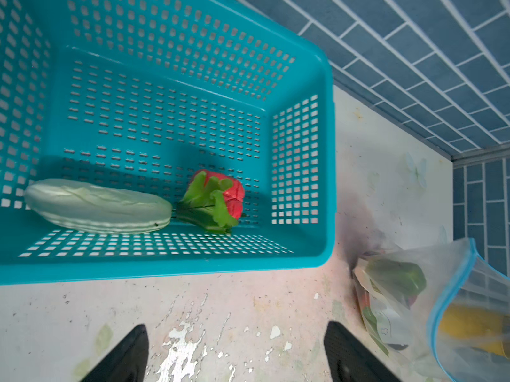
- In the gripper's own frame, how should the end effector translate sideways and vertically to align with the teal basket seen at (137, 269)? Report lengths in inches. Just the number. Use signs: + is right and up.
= (-3.0, -1.1)
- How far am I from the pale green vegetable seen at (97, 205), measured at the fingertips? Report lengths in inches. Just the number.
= 7.3
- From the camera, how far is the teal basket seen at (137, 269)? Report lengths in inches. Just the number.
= 6.6
